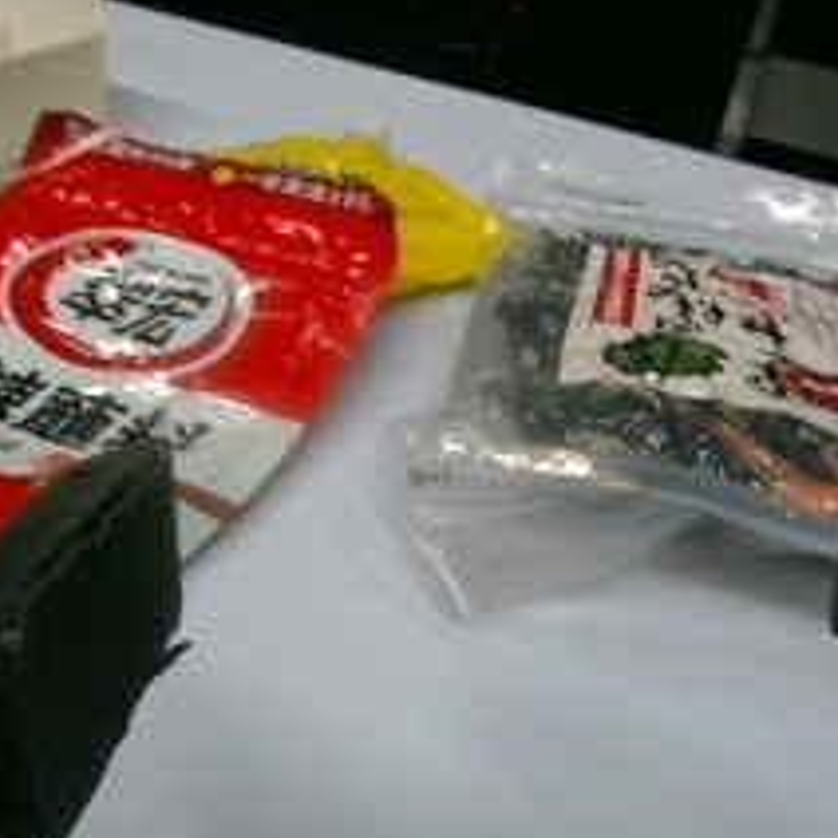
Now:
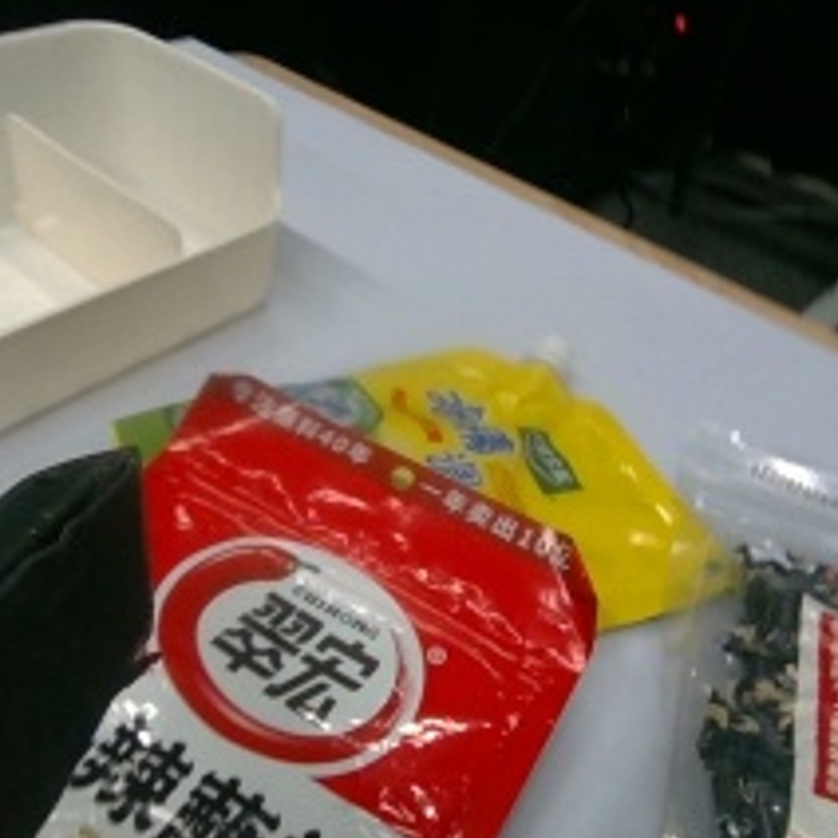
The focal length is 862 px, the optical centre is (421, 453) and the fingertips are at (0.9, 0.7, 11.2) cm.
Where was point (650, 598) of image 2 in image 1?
[463, 269]
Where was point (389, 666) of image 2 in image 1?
[221, 299]
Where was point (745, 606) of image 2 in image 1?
[544, 255]
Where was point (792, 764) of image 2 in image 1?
[572, 311]
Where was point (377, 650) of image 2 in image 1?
[210, 291]
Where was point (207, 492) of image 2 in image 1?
[46, 204]
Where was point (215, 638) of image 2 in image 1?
[63, 299]
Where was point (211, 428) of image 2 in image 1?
[46, 160]
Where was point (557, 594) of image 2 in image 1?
[366, 230]
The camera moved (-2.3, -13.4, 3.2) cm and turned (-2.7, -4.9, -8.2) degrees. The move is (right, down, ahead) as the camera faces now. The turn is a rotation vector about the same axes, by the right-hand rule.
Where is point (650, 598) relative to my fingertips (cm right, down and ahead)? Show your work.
Same point in image 1: (463, 269)
Lens distortion: small
Corrected for the turn = (463, 269) rotated by (2.7, 4.9, 8.2) degrees = (567, 238)
Shift in y = 238 - 598 = -360 px
Pixels from centre = 238 - 453 = -215 px
Depth = (focal length * move down - pixels from centre * move ahead) / shift = (862 * (-13.4) - (-215) * 3.2) / (-360) = (-11550.8 - (-688)) / (-360) = -10862.8 / (-360) = 30.2 cm
Right of the camera = (x - centre x) * depth / focal length = (650 - 421) * 30.2 / 862 = 8.0 cm
Down from the camera = (y - centre y) * depth / focal length = (598 - 453) * 30.2 / 862 = 5.1 cm
From the fingertips = (right, down, depth) - fingertips = (8.0, 5.1, 30.2) - (0.9, 0.7, 11.2) = (7.1, 4.4, 19.0) cm
Between the fingers? no
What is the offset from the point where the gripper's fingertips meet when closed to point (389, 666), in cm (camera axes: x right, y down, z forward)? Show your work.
Same point in image 1: (221, 299)
Lens distortion: small
Corrected for the turn = (221, 299) rotated by (2.7, 4.9, 8.2) degrees = (322, 238)
Shift in y = 238 - 666 = -428 px
Pixels from centre = 238 - 453 = -215 px
Depth = (focal length * move down - pixels from centre * move ahead) / shift = (862 * (-13.4) - (-215) * 3.2) / (-428) = (-11550.8 - (-688)) / (-428) = -10862.8 / (-428) = 25.4 cm
Right of the camera = (x - centre x) * depth / focal length = (389 - 421) * 25.4 / 862 = -0.9 cm
Down from the camera = (y - centre y) * depth / focal length = (666 - 453) * 25.4 / 862 = 6.3 cm
From the fingertips = (right, down, depth) - fingertips = (-0.9, 6.3, 25.4) - (0.9, 0.7, 11.2) = (-1.8, 5.6, 14.2) cm
Between the fingers? no
